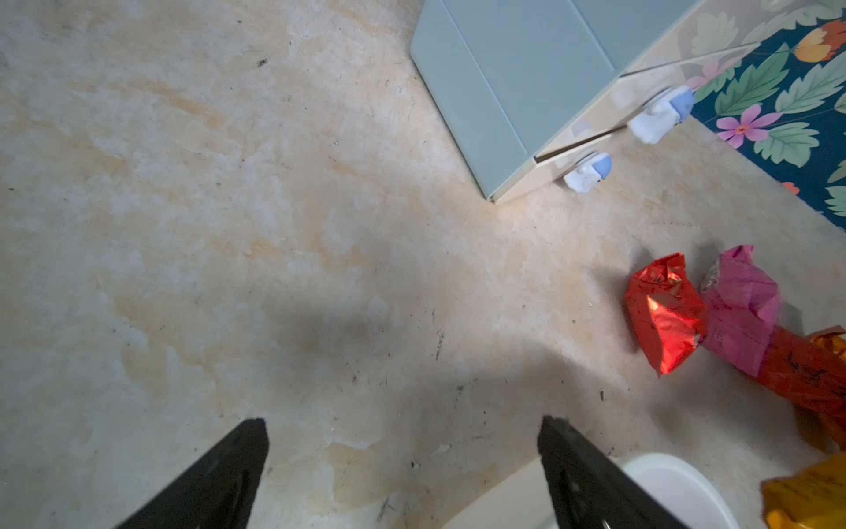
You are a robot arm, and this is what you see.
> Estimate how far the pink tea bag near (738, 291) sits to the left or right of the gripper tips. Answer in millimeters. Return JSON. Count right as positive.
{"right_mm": 252}
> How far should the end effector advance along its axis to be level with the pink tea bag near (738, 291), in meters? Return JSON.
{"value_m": 0.132}
